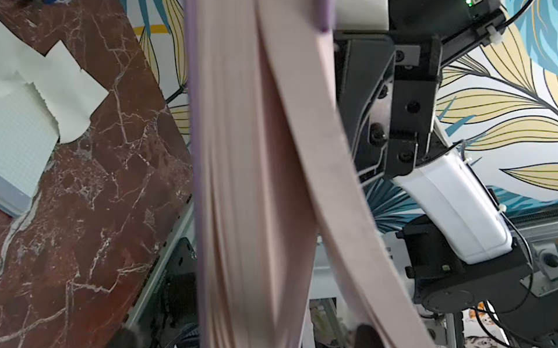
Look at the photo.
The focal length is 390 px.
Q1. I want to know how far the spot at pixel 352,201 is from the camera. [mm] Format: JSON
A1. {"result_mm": 79}

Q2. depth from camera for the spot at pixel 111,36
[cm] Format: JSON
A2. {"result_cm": 58.6}

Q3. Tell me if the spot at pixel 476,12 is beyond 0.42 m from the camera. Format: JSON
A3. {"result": false}

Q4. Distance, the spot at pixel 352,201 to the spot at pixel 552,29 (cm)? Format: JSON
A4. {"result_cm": 73.5}

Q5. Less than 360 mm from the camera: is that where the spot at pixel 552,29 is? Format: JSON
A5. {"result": false}

